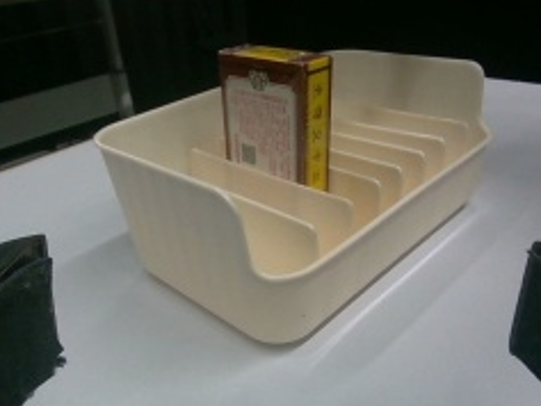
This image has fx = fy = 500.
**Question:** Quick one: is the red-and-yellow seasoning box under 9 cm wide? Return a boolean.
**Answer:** True

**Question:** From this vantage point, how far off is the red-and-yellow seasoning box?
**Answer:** It's 26.0 cm away.

